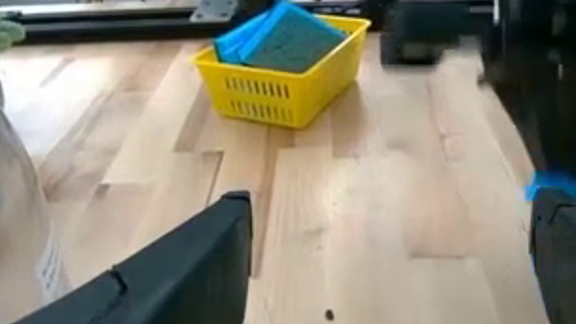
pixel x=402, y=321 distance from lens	33.6 cm
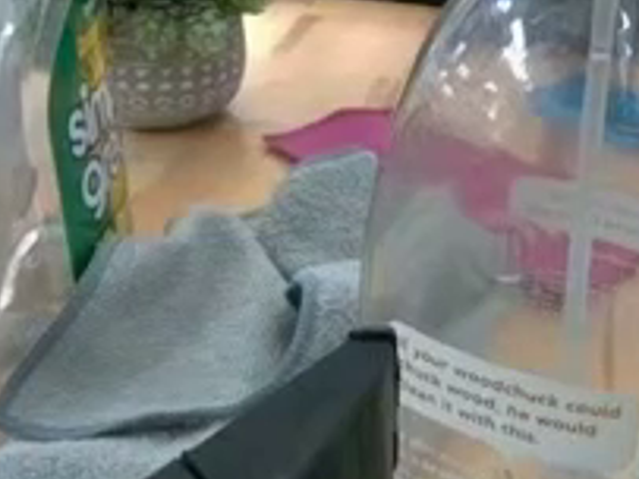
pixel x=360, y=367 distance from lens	9.5 cm
